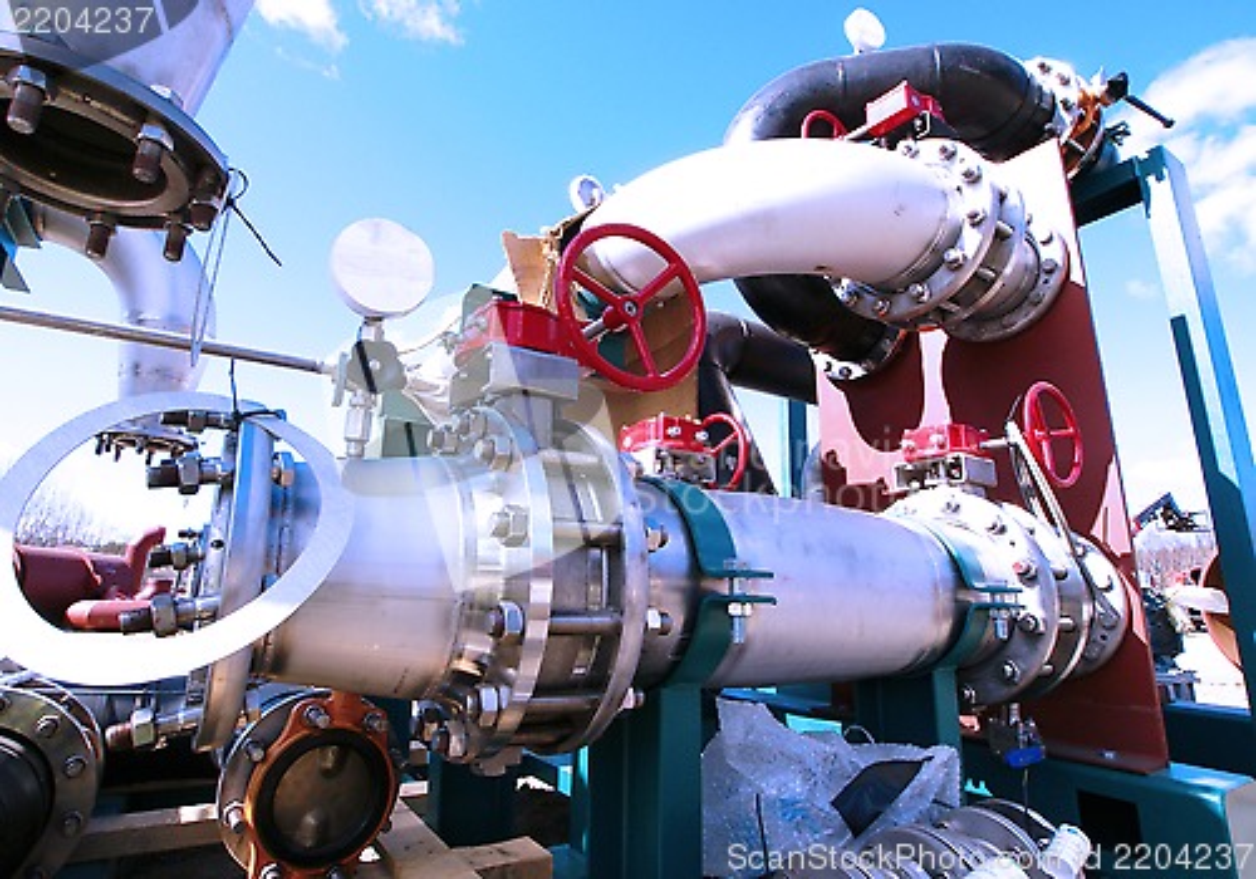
From this vantage point, how far off is the red machinery panel? -> The camera is 245 centimetres from the red machinery panel.
What's nearer the camera in this picture, the valve handwheel at pixel (626, 310) or the pipe joint at pixel (970, 259)? -> The valve handwheel is closer.
From the camera, how far is the point at (1184, 249)? -> Close to 231 centimetres.
the point at (870, 563) vs the large metal pipe at pixel (845, 234), which is further away -> Looks like the large metal pipe at pixel (845, 234).
camera to the point at (624, 593) distance pls -> About 124 centimetres from the camera.
